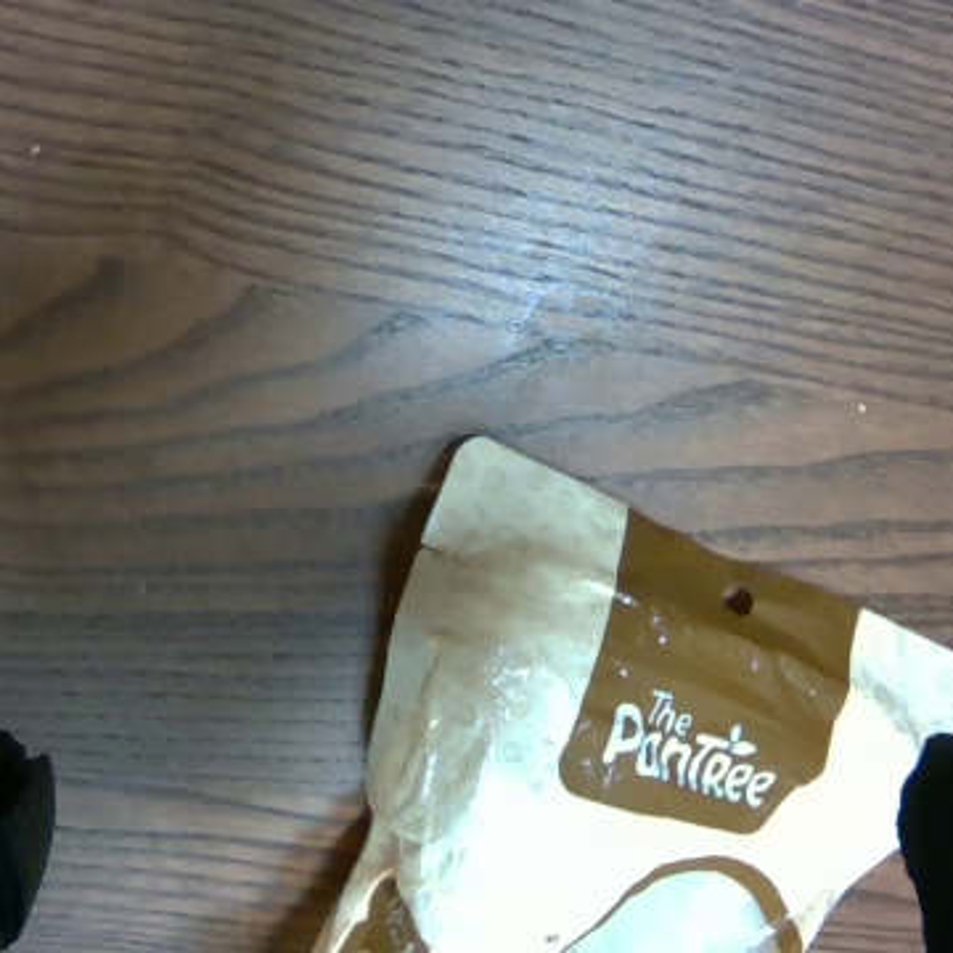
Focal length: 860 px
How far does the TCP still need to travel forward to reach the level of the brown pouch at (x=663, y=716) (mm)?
around 77 mm

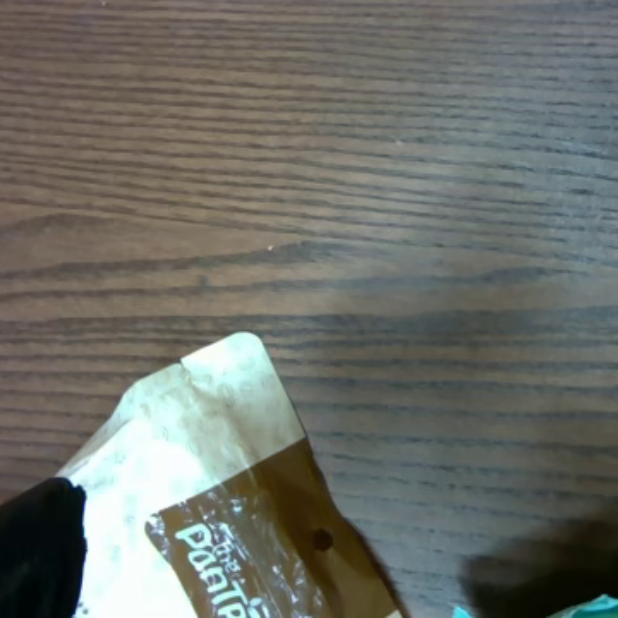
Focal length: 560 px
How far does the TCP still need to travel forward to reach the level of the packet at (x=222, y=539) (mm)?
around 63 mm

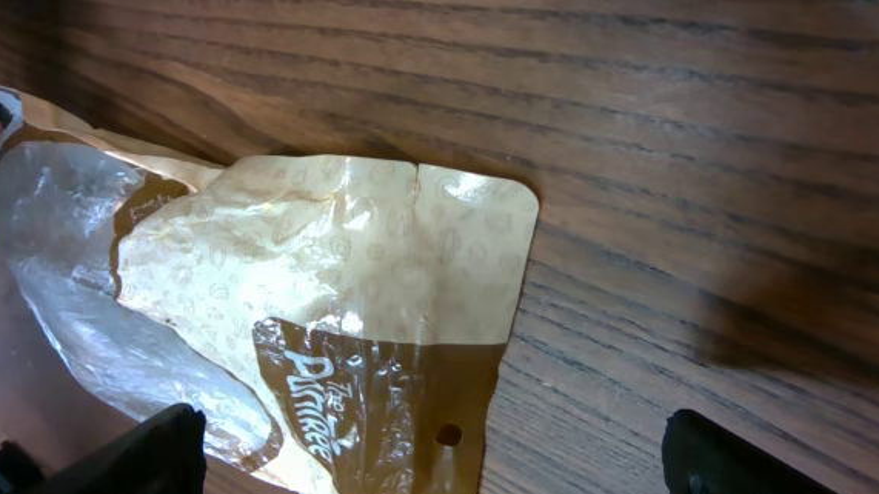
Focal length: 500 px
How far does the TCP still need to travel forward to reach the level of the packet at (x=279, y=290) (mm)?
around 44 mm

